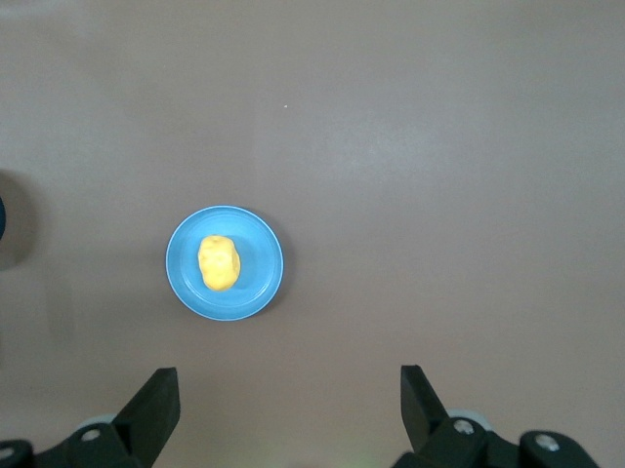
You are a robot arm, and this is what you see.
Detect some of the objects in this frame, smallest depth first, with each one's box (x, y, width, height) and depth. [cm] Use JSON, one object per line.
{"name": "yellow potato", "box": [198, 235, 42, 57], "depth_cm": 60.4}
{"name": "blue plate", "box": [166, 206, 117, 115], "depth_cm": 65.1}

